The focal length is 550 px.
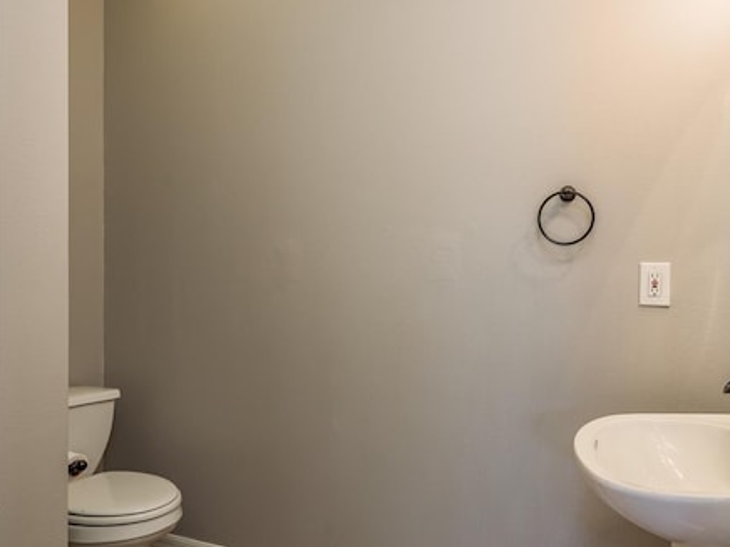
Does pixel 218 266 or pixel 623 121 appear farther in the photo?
pixel 218 266

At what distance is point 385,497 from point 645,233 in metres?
1.18

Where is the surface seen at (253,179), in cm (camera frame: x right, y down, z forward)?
(-41, -35, 210)

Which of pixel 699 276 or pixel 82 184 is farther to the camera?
pixel 82 184

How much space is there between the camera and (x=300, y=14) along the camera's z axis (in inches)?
78.7

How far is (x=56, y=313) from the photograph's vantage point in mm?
1290

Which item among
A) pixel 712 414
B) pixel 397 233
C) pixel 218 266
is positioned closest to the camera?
pixel 712 414

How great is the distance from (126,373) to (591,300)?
188 cm

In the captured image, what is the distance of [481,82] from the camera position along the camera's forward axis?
67.1 inches

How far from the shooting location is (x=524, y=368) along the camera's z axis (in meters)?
1.65

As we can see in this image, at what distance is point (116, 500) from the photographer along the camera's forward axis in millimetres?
1825

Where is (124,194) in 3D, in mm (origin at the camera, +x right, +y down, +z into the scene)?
(-1003, -330, 2383)

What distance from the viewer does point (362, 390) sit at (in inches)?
74.8

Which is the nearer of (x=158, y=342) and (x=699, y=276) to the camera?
(x=699, y=276)

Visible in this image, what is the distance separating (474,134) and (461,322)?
0.59 m

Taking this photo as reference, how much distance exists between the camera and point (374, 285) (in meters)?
1.88

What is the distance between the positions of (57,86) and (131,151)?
3.66ft

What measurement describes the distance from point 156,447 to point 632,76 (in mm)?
2196

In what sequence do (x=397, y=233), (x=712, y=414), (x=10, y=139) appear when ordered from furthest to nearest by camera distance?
1. (x=397, y=233)
2. (x=712, y=414)
3. (x=10, y=139)

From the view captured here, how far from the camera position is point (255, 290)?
6.86ft

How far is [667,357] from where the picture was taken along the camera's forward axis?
1489 mm

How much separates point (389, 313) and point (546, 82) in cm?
87

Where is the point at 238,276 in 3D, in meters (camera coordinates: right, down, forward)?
(-0.47, 0.01, 2.12)
